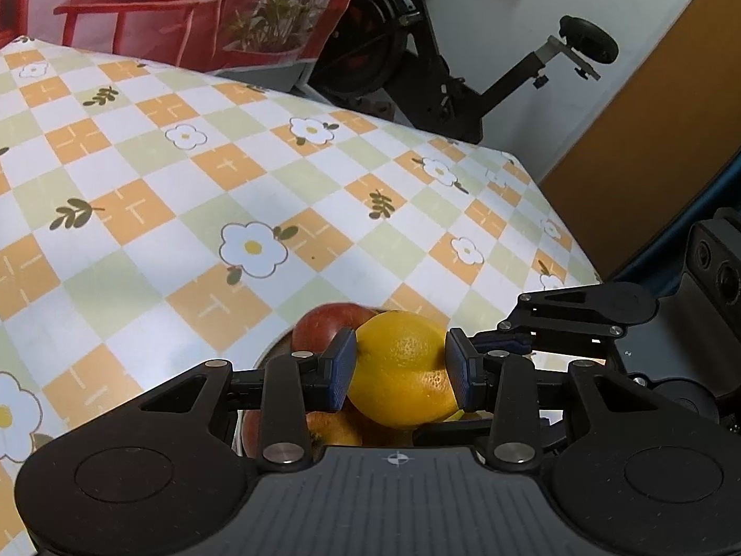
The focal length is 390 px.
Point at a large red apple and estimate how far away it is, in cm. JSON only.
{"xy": [320, 324], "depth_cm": 21.0}
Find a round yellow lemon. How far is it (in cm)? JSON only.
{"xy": [401, 388], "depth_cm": 14.9}
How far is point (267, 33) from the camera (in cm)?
100.3
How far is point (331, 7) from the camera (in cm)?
112.8
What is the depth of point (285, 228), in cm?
32.6
